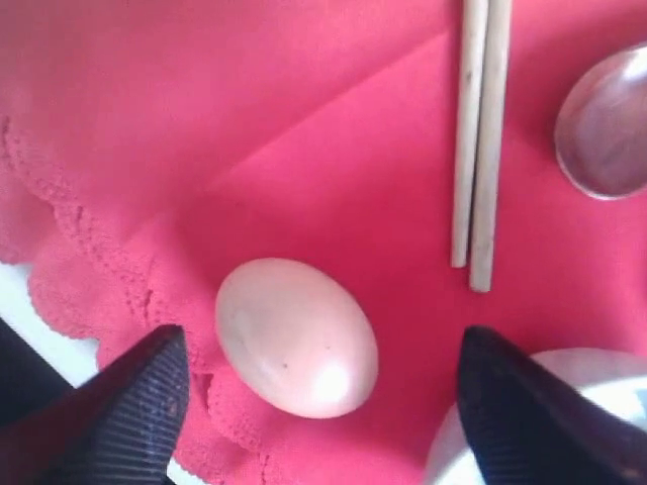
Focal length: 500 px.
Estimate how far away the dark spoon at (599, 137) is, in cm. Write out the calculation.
Actual span ≈ 4.1 cm
Edges: (599, 62), (599, 198)
Span in the image = 198 − 62 = 136 px
Depth = focal length × actual span ÷ span in the image = 500 × 4.1 ÷ 136 = 15.1 cm
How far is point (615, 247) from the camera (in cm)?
17.0
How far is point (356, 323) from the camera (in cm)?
15.8
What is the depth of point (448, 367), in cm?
18.1
